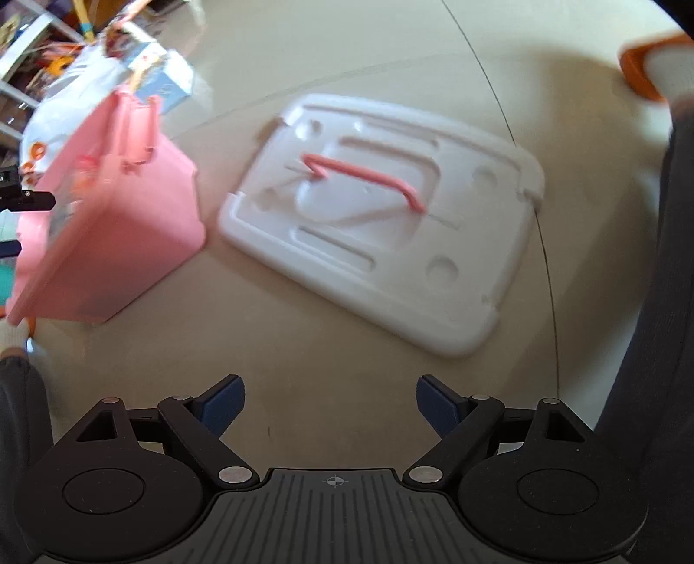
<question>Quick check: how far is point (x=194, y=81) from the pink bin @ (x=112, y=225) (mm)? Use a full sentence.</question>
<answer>Point (x=194, y=81) and the pink bin @ (x=112, y=225) are 395 mm apart.</answer>
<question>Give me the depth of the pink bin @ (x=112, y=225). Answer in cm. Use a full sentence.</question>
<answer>Seen from the camera, the pink bin @ (x=112, y=225) lies at a depth of 22.5 cm.</answer>
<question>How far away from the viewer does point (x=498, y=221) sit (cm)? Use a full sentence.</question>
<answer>Point (x=498, y=221) has a depth from the camera of 21.7 cm.</answer>
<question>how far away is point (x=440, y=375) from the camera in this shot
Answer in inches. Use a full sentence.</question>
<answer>The depth of point (x=440, y=375) is 9.0 in.</answer>
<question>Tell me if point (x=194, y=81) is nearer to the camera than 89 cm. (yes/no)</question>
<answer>yes</answer>
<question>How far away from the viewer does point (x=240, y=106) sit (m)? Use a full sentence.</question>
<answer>Point (x=240, y=106) is at a depth of 0.370 m.</answer>
